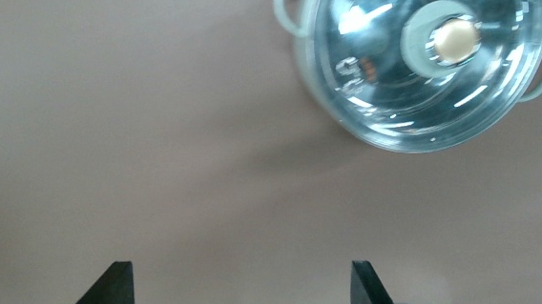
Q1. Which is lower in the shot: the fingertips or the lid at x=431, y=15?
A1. The fingertips.

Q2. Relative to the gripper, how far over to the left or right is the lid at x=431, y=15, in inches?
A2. Right: 6.1in.

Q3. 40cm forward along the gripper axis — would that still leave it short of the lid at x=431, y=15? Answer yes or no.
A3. No.

